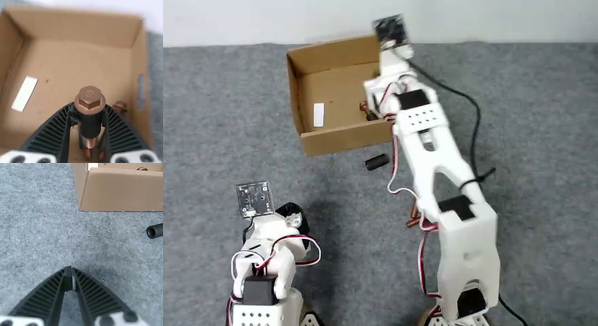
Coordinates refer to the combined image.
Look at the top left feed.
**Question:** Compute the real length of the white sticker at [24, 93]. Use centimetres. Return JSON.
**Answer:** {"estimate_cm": 5.2}

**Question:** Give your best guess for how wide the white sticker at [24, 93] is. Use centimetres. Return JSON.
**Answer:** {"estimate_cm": 1.9}

